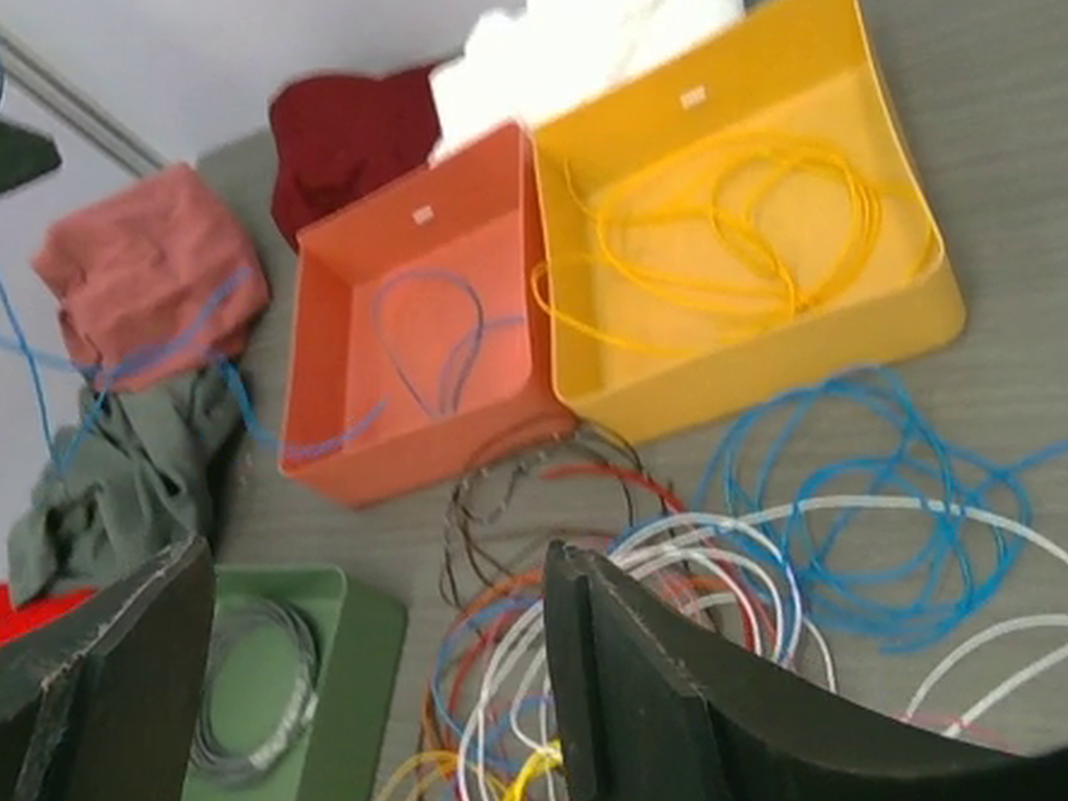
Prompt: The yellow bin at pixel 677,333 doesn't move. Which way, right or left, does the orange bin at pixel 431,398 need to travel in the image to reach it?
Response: right

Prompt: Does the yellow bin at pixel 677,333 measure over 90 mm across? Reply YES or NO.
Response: YES

